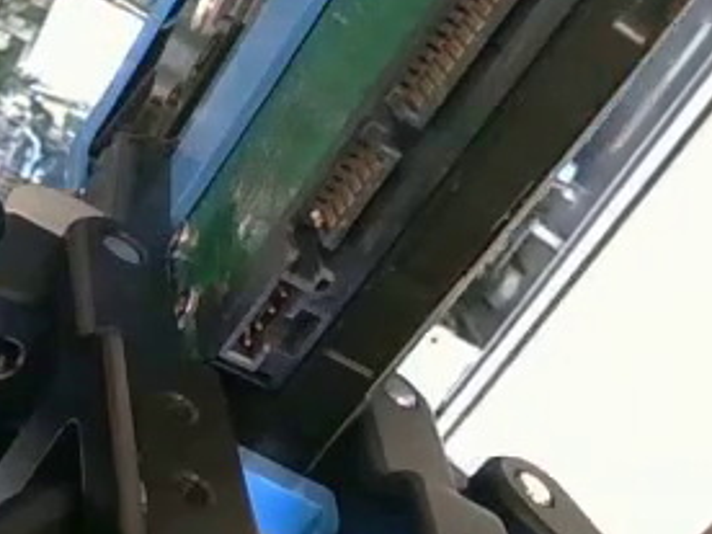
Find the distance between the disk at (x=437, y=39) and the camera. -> about 0.106 meters
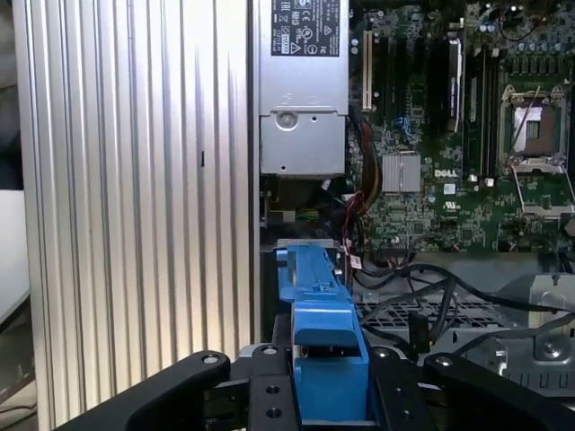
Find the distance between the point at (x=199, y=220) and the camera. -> about 0.456 meters
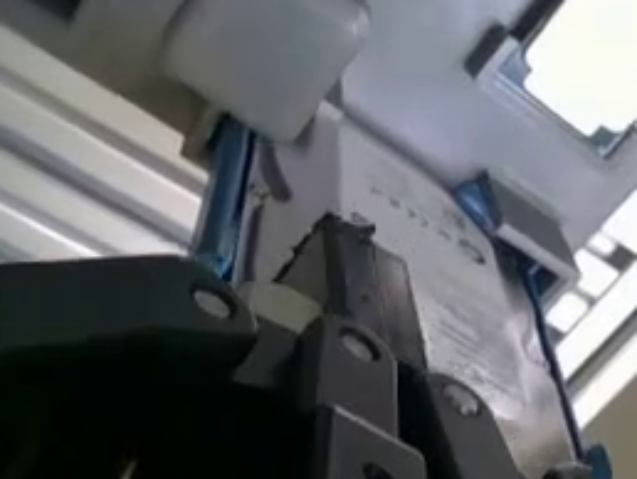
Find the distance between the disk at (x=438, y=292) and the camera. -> about 0.254 meters
